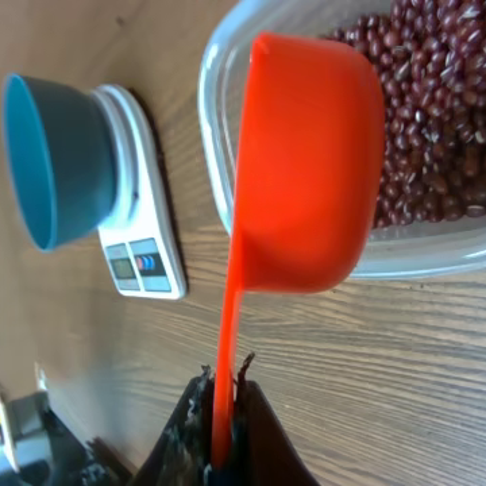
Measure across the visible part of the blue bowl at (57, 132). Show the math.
True span ~ 13.6 cm
Opposite edges: (46, 81), (76, 238)
Apparent span = sqrt((76 - 46)**2 + (238 - 81)**2) = 160 px
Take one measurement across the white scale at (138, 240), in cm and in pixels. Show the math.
True span ~ 21.4 cm
Opposite edges: (103, 85), (151, 297)
Apparent span = sqrt((151 - 103)**2 + (297 - 85)**2) = 217 px
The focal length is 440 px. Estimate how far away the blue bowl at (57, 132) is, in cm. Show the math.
Distance from the camera = focal length * true span / apparent span = 440 * 13.6 / 160 = 37.4 cm
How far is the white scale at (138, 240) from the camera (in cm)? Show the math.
Distance from the camera = focal length * true span / apparent span = 440 * 21.4 / 217 = 43.4 cm
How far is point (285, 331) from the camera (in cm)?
31.2
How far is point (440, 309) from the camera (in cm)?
21.4
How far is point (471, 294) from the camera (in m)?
0.20
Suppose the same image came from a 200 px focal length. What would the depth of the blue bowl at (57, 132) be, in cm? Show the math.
Distance from the camera = focal length * true span / apparent span = 200 * 13.6 / 160 = 17.0 cm
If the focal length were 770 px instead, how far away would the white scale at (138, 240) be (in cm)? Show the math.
Distance from the camera = focal length * true span / apparent span = 770 * 21.4 / 217 = 75.9 cm
